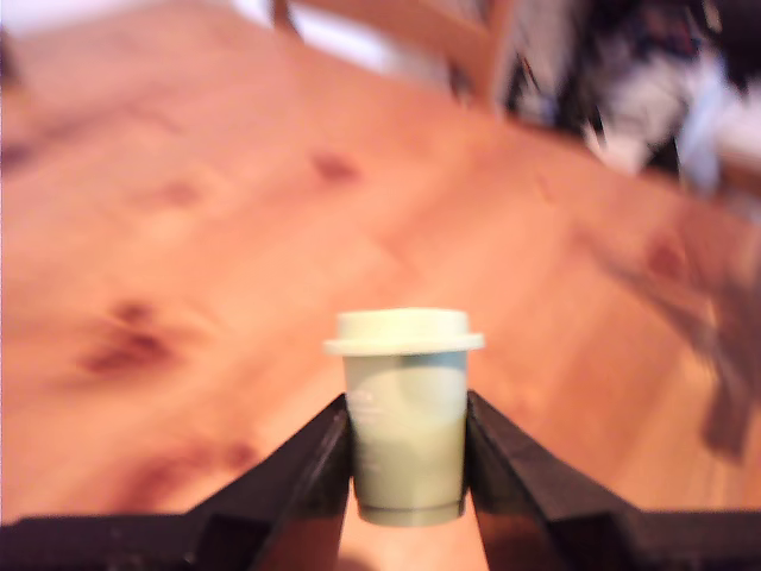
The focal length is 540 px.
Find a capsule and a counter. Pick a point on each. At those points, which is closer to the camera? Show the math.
Capsule: at (408, 415), depth ~ 10.6 cm
Counter: at (178, 237), depth ~ 33.5 cm
Depths: 10.6 < 33.5
Closer to the camera: capsule
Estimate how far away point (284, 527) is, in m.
0.080
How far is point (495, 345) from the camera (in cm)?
28.5
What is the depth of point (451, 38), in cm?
52.0
